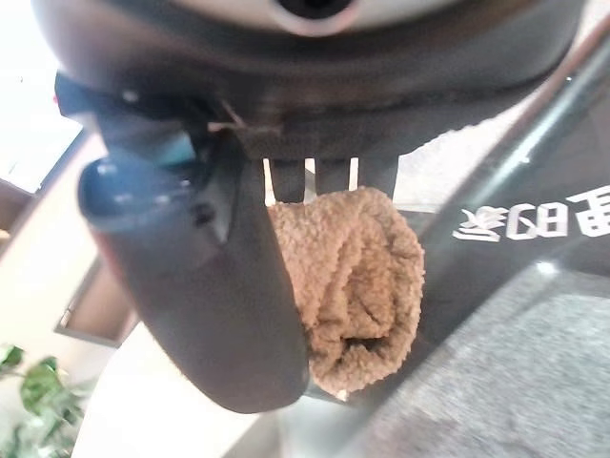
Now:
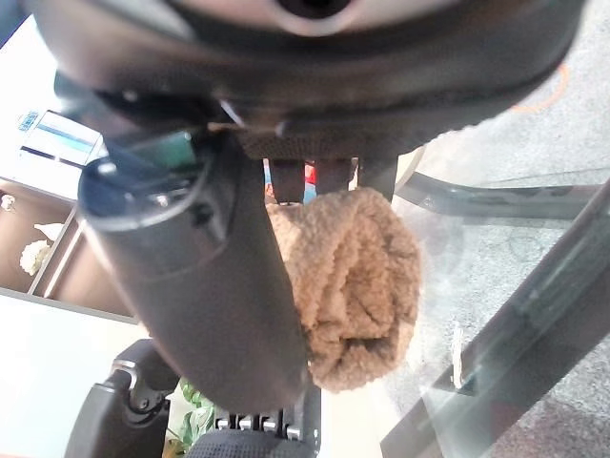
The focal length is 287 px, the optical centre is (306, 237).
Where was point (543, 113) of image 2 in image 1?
[434, 154]
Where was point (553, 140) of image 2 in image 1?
[438, 179]
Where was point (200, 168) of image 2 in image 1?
on the gripper
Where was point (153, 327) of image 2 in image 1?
on the gripper
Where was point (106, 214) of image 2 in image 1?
on the gripper
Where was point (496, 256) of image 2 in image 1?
hidden
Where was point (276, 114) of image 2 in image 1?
on the gripper
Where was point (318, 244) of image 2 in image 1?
moved
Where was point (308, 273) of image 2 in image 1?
moved
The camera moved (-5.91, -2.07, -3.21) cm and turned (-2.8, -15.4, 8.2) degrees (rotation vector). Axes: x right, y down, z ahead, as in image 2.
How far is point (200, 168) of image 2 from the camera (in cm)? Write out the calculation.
Same point in image 1: it moves with the camera, so can't triangulate
Depth ~ 5.5 cm
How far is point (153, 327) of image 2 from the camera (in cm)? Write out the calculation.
Same point in image 1: it moves with the camera, so can't triangulate
Depth ~ 6.7 cm
